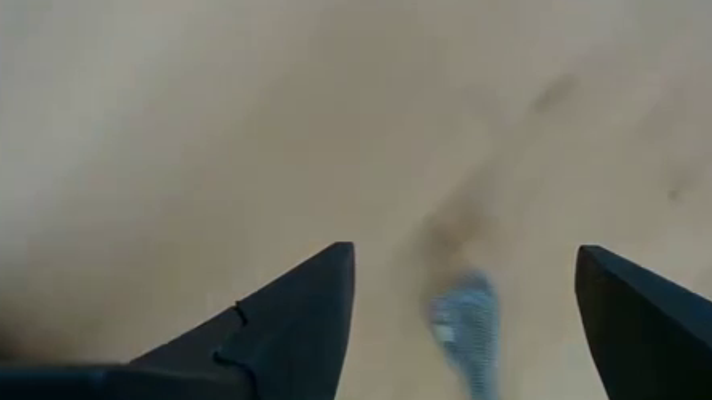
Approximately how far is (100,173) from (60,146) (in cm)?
2.0

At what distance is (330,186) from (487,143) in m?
0.081

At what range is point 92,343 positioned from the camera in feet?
0.914

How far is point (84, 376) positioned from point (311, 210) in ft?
0.732

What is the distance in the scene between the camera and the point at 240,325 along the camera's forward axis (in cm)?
7.1

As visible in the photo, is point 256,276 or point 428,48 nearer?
point 428,48

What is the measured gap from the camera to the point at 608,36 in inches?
9.40

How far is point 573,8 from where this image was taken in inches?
9.26

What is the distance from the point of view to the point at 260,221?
26.2 centimetres

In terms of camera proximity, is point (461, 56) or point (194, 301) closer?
point (461, 56)

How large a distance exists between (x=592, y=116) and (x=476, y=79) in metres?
0.064

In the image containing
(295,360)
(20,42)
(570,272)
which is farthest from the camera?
(570,272)

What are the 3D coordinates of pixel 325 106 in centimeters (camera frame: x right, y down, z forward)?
(-1.4, -4.5, 24.8)

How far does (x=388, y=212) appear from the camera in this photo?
0.859 feet

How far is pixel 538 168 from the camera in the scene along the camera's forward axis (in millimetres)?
257

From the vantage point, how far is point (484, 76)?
0.244 meters

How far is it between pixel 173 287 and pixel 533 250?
0.185 m

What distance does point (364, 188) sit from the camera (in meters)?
0.259

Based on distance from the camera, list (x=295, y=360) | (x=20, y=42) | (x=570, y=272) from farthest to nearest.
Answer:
1. (x=570, y=272)
2. (x=20, y=42)
3. (x=295, y=360)

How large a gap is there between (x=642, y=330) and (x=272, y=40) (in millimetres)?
204

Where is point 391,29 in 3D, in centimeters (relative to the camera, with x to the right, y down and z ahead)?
(1.7, -8.0, 23.8)

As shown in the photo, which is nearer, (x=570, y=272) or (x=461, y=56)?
(x=461, y=56)

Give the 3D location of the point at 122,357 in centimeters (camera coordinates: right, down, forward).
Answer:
(-11.7, 8.0, 28.1)
